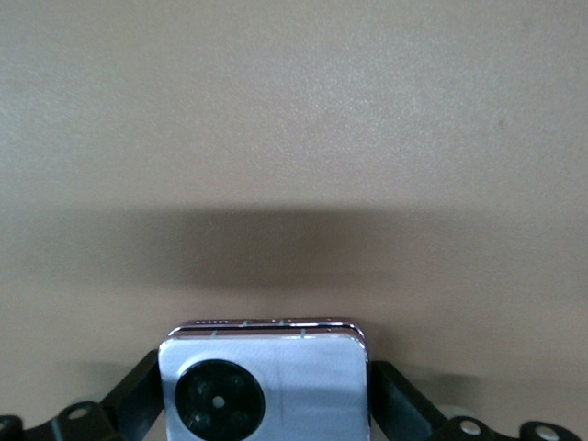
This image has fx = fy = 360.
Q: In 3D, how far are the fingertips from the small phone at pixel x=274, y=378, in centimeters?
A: Estimated at 4.1 centimeters.
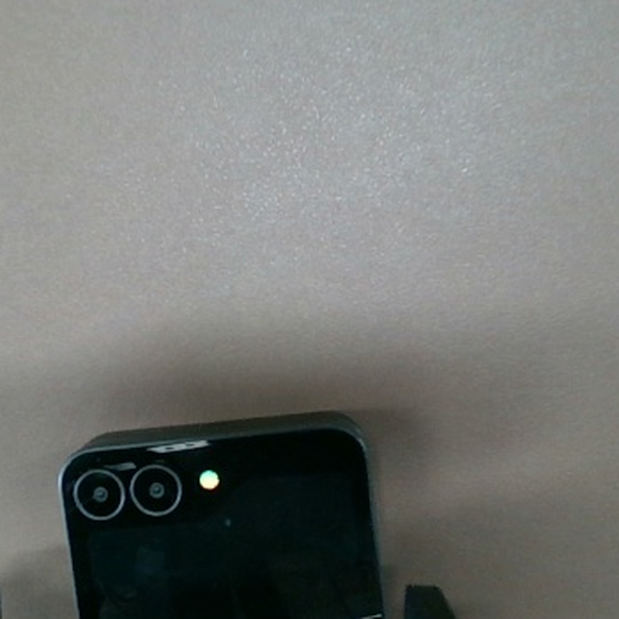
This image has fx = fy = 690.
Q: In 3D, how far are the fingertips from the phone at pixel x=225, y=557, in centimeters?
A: Estimated at 1.5 centimeters.
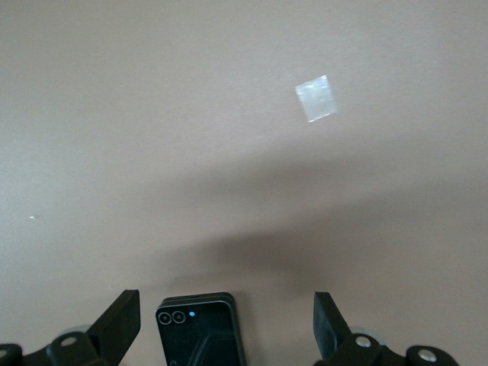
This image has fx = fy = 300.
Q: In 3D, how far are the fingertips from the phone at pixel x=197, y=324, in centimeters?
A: Estimated at 12.2 centimeters.
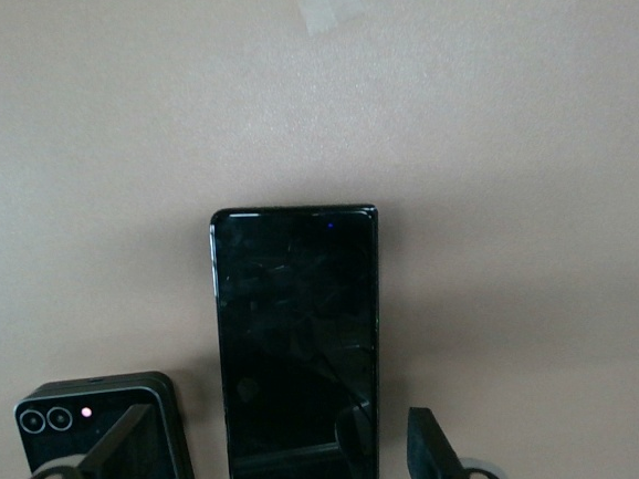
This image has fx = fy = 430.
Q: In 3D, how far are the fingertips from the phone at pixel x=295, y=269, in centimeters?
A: Estimated at 5.8 centimeters.
